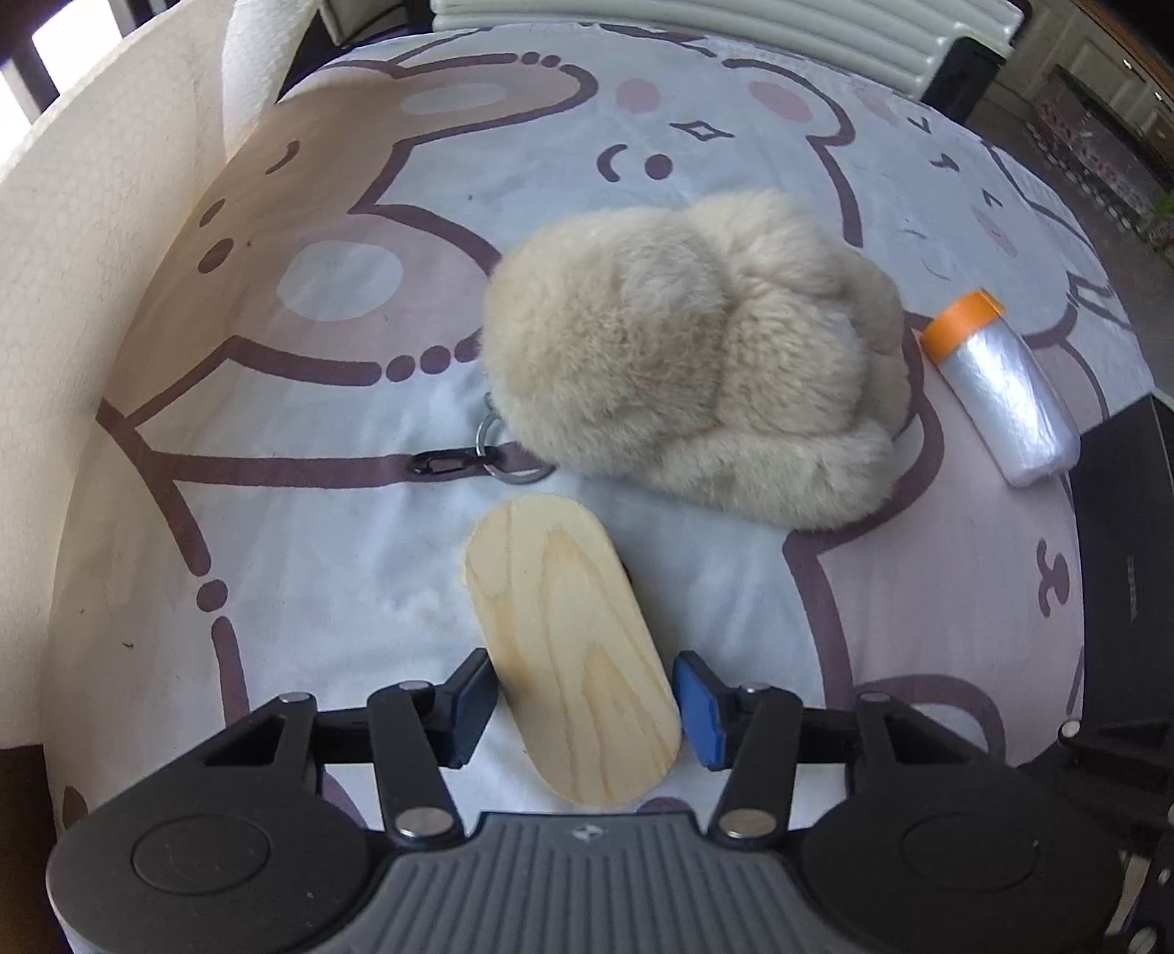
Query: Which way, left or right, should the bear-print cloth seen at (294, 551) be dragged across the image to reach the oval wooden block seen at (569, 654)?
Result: right
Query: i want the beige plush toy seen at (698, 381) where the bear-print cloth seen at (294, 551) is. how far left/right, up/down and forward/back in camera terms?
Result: left 13.2 centimeters / down 4.5 centimeters / forward 3.9 centimeters
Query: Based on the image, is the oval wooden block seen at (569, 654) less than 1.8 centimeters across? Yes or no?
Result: no
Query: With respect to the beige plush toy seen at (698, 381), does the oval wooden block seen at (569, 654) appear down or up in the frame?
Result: down
